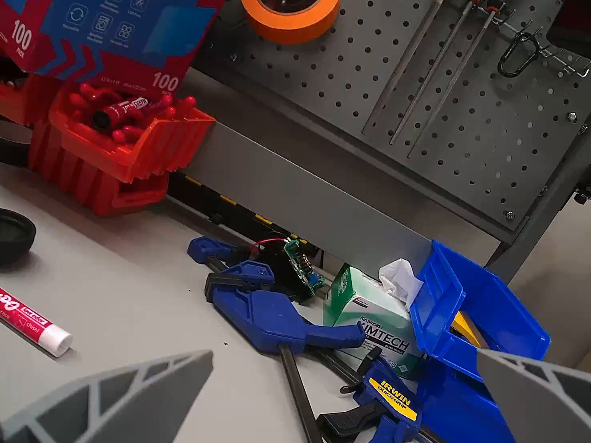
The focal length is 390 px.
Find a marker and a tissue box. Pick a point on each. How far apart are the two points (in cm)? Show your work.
Marker: pixel (47, 335), depth ≈ 24.5 cm
Tissue box: pixel (357, 296), depth ≈ 44.7 cm
Gap in the image plane ≈ 21.9 cm
Depth gap = 44.7 - 24.5 = 20.2 cm
Total distance = sqrt(gap in the image plane^2 + depth gap^2) = sqrt(21.9^2 + 20.2^2) = 29.8 cm
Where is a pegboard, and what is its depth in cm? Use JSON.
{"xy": [500, 136], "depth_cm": 49.6}
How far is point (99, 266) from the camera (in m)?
0.37
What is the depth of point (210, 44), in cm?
48.3
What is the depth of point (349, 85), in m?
0.49
